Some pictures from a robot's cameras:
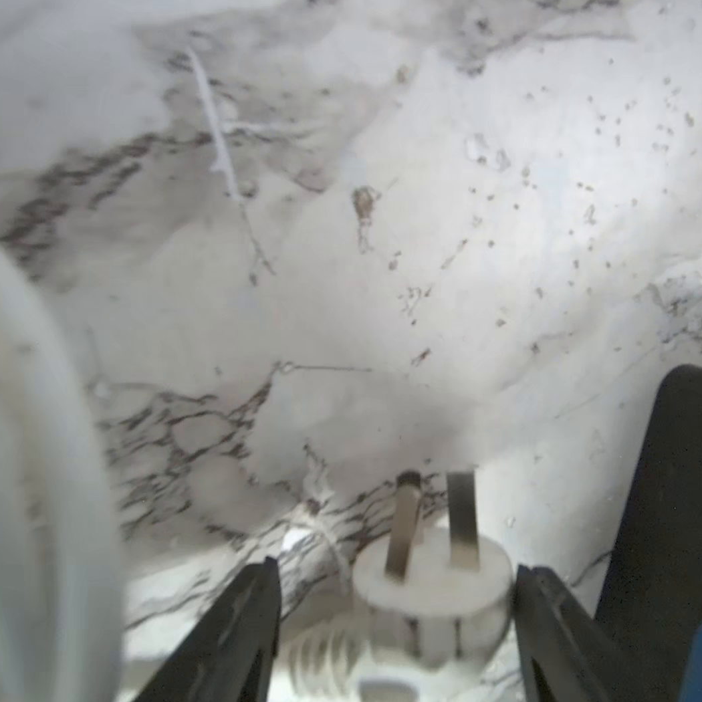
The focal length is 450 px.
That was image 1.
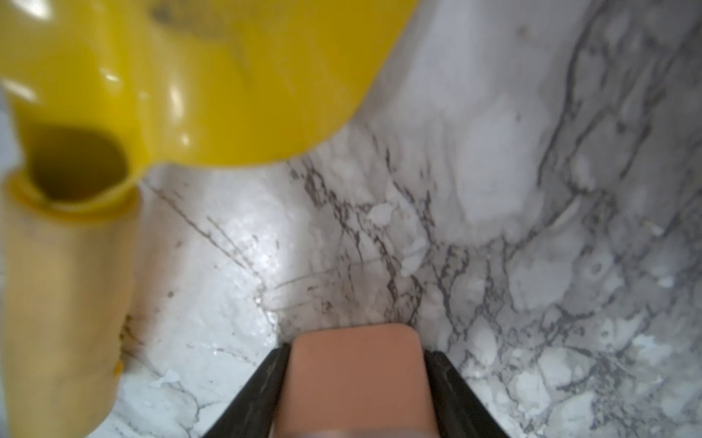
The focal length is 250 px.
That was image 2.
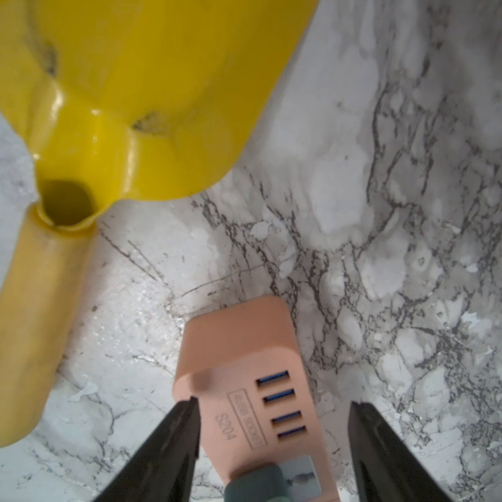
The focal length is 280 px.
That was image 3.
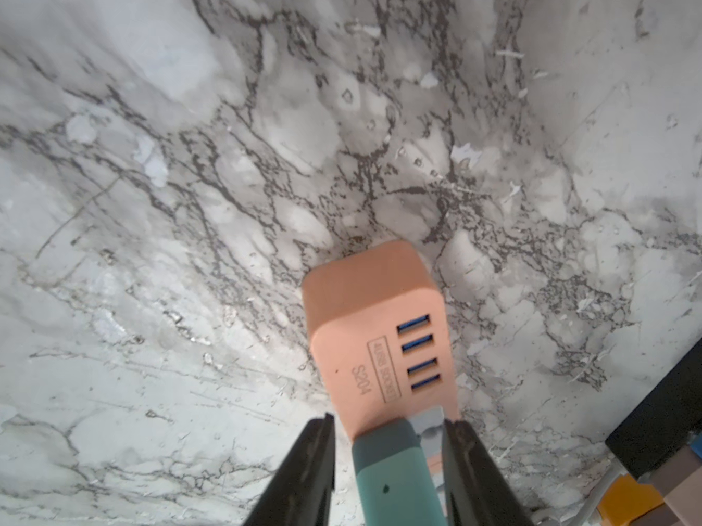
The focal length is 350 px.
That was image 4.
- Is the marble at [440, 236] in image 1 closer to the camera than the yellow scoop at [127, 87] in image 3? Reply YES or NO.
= NO.
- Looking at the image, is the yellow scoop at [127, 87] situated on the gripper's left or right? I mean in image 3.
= left
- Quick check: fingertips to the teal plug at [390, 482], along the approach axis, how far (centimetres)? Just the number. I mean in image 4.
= 1.4
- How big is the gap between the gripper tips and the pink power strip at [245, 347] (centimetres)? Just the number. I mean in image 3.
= 2.3
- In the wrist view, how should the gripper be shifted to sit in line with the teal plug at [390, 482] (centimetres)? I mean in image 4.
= 0.1 right / 4.3 down
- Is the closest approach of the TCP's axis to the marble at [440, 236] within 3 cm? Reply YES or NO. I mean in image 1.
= NO.
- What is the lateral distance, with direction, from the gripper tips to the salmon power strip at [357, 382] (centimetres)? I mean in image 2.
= 0.1 right
